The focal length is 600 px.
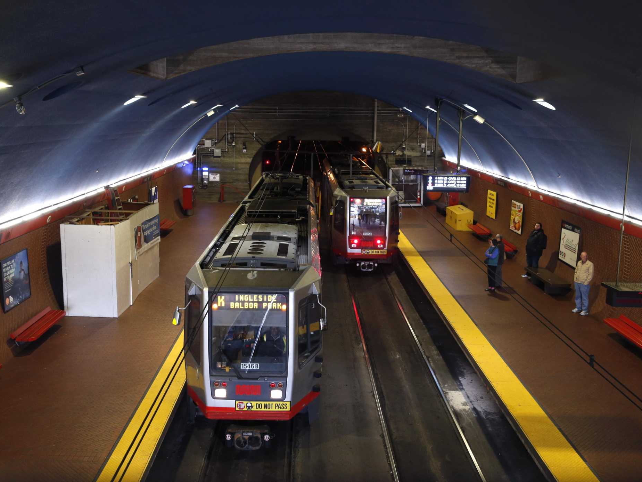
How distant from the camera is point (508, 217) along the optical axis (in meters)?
20.3

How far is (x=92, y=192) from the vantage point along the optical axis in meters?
15.2

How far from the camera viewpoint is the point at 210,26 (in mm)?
7892

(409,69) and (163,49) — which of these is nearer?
(163,49)

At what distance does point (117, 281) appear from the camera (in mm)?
12981

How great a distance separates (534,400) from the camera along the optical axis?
9.57 metres

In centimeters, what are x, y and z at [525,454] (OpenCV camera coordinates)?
(283, 295, 835)

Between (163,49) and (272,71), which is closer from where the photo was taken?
(163,49)

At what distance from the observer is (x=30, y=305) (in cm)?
1194

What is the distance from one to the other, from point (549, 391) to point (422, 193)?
18.8 m

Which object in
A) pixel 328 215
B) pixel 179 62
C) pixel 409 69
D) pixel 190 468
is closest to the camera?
pixel 190 468

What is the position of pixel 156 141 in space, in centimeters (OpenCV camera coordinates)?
(-517, -311, 1896)

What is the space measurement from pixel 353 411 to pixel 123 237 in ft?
21.5

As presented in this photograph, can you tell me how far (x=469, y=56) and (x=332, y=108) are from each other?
698 inches

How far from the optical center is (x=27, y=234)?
11733mm

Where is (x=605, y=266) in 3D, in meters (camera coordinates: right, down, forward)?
(6.33, 0.57, 13.45)

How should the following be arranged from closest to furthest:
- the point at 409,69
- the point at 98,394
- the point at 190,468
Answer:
the point at 190,468
the point at 98,394
the point at 409,69

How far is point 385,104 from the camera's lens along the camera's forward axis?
2831 centimetres

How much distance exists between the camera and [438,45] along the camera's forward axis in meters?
11.6

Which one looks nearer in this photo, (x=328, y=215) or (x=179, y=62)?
(x=179, y=62)

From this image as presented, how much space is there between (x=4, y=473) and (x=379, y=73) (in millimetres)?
12639

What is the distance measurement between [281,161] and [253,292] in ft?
69.8

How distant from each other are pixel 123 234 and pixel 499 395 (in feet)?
27.3
